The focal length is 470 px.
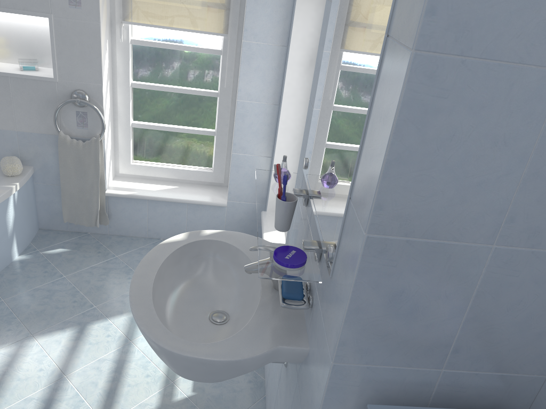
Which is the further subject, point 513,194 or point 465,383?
point 465,383

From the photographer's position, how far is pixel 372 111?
904 millimetres

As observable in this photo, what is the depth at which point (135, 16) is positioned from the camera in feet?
8.76

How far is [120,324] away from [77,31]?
1572mm

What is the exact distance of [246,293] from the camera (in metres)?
1.60

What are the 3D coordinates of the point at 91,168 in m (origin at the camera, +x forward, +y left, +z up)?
(2.82, 1.08, 0.22)

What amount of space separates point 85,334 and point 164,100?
1444mm

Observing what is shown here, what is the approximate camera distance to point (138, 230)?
3132mm

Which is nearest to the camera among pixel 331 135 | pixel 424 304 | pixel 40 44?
pixel 424 304

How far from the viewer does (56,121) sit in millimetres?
2712

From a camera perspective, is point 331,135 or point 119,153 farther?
point 119,153

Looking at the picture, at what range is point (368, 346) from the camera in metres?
1.01

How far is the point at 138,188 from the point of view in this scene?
3.05m

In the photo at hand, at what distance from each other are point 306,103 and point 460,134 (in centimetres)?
194

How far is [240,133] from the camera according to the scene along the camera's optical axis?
285cm

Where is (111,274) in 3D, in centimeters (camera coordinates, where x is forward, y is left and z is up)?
(277, 95, -41)

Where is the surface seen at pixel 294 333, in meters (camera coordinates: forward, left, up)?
(1.33, -0.06, -0.36)

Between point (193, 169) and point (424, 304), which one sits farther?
point (193, 169)

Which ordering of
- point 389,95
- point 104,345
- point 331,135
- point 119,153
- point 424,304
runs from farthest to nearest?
point 119,153 > point 104,345 > point 331,135 > point 424,304 > point 389,95

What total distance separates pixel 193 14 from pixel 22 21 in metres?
0.97

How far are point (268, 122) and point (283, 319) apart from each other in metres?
1.67

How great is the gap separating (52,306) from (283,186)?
1835 millimetres

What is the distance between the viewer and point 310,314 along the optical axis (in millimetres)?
1311
